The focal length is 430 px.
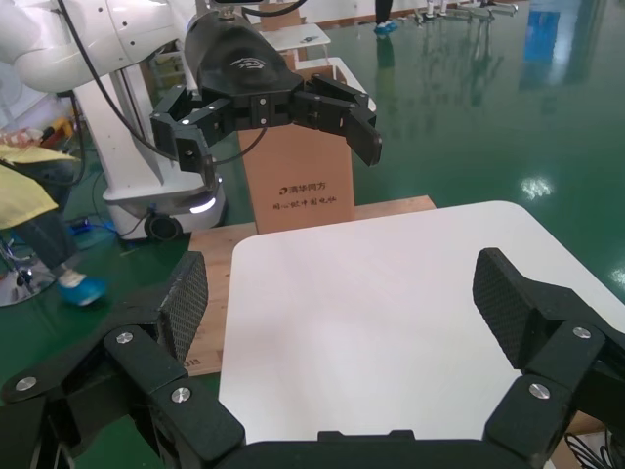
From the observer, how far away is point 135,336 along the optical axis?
0.323ft

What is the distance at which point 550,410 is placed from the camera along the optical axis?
74 mm

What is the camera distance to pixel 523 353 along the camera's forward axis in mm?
116

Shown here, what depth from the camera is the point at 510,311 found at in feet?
0.397

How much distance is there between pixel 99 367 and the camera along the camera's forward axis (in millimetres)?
99

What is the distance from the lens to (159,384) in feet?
0.276

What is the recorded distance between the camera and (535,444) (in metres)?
0.068
